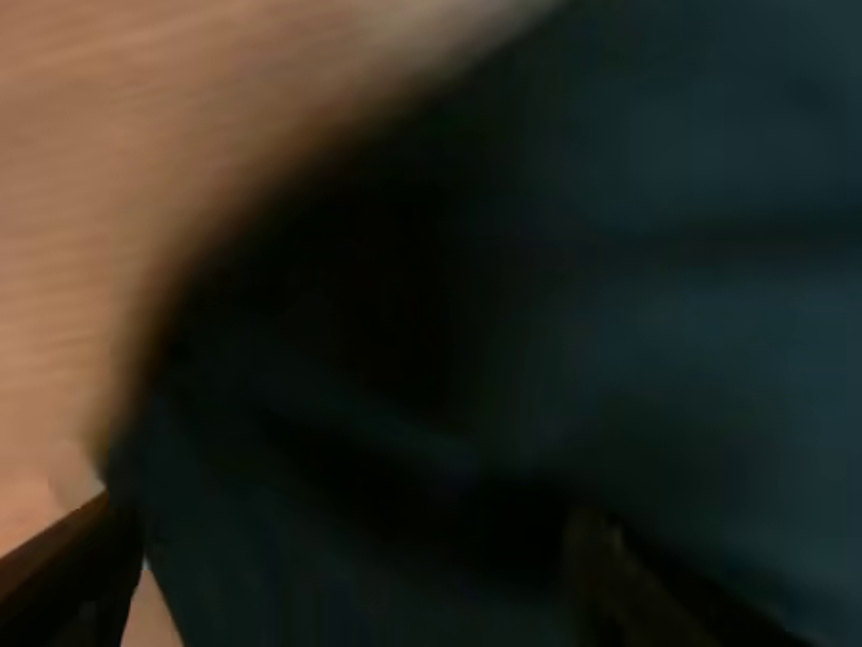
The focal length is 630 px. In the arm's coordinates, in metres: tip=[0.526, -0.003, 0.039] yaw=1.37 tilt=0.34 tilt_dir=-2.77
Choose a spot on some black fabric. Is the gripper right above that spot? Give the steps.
Black fabric: pixel (605, 294)
Going straight down, the gripper lands at: (389, 429)
Error right in the picture ~ 0.043 m
Error up in the picture ~ 0.031 m
Picture right, in the arm's axes = (cos(yaw), sin(yaw)) = (cos(1.37), sin(1.37)) = (0.199, 0.980)
Picture up, in the arm's axes = (-sin(yaw), cos(yaw)) = (-0.980, 0.199)
Move = error right * picture right + error up * picture up = 0.043 * (0.199, 0.980) + 0.031 * (-0.980, 0.199) = (-0.022, 0.048) m
Target = tip + move = (0.526, -0.003) + (-0.022, 0.048) = (0.504, 0.045) m
Length of the move = sqrt((-0.022)**2 + 0.048**2) = 0.053 m
Lined up (within 0.02 m)? 0.053 >= 0.02, so no
